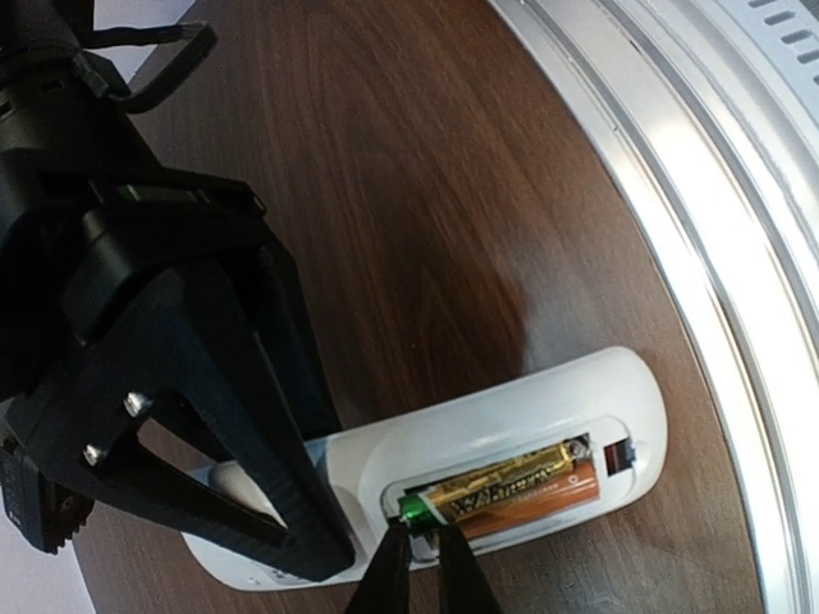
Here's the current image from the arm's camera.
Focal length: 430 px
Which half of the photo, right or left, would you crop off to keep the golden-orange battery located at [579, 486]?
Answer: left
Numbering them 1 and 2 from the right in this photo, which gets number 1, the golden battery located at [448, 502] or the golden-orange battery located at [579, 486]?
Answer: the golden-orange battery
